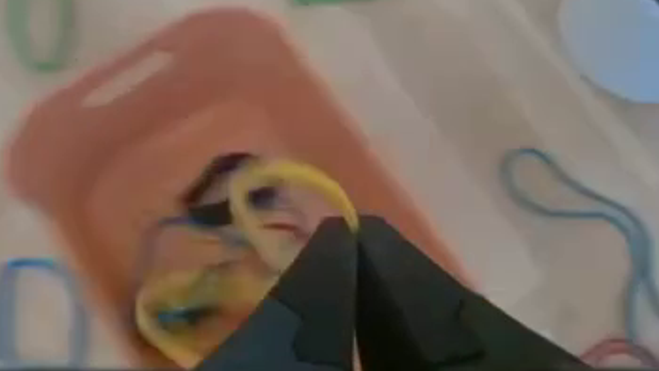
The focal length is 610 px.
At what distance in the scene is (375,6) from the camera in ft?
1.244

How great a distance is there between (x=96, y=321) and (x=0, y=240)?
7.1 centimetres

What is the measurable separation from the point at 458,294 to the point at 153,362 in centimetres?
24.2

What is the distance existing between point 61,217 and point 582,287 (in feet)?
0.898

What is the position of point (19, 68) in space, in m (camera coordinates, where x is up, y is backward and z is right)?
(0.070, -0.349, -0.186)

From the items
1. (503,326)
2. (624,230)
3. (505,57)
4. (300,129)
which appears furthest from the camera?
(505,57)

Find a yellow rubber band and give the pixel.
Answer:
[317,194]

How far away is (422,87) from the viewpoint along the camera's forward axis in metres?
0.367

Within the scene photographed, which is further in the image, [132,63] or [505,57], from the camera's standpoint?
[505,57]

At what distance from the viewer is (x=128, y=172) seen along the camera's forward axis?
13.18 inches

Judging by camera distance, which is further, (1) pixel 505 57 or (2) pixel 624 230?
(1) pixel 505 57

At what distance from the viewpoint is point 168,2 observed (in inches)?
14.52

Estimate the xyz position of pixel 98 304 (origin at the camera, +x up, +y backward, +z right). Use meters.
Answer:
(-0.053, -0.270, -0.104)

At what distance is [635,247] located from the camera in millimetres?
352

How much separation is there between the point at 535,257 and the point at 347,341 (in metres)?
0.302

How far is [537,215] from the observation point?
0.352 metres

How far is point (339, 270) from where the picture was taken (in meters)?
0.086

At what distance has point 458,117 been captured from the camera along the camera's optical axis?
1.194 feet
